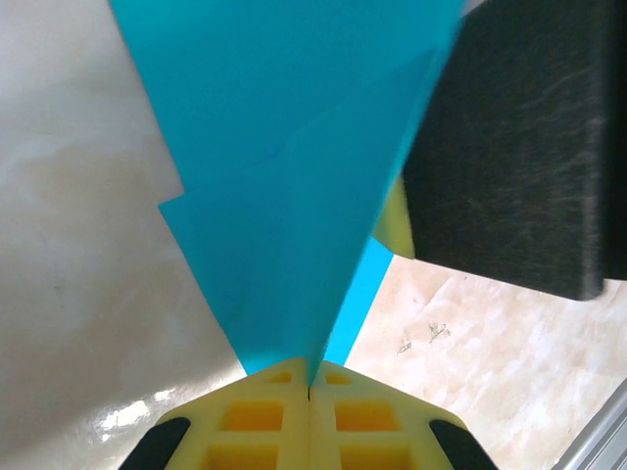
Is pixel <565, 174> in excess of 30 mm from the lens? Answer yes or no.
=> Yes.
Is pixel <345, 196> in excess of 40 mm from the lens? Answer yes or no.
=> Yes.
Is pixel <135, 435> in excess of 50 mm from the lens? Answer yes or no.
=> Yes.
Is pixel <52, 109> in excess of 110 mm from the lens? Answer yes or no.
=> No.
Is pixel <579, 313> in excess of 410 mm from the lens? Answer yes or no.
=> No.
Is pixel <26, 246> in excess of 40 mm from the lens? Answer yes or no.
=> Yes.
